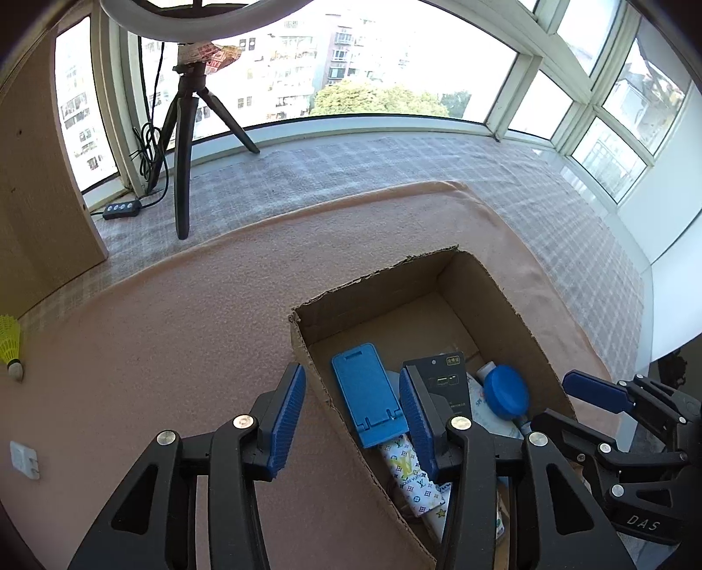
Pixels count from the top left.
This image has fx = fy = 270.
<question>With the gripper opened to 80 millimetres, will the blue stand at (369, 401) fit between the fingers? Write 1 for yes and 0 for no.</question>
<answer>1</answer>
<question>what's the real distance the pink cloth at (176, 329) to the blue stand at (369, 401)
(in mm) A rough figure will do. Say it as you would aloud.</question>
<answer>one hundred eighty-nine millimetres</answer>
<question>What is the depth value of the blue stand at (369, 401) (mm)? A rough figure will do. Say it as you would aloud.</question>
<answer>one hundred ninety-eight millimetres</answer>
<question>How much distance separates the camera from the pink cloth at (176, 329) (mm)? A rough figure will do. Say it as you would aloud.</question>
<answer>two hundred eighteen millimetres</answer>
